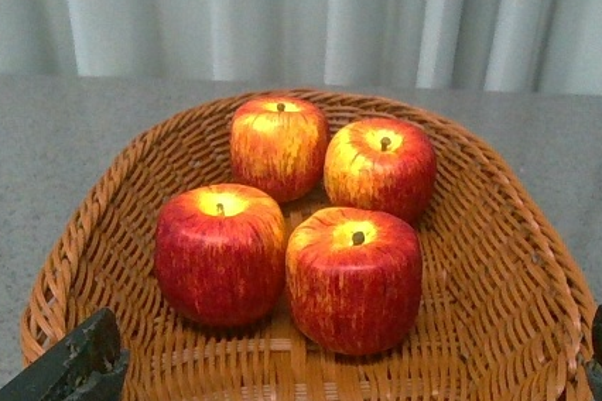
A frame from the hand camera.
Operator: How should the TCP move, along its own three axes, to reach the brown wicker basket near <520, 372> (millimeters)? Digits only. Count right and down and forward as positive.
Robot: [86, 112, 89]
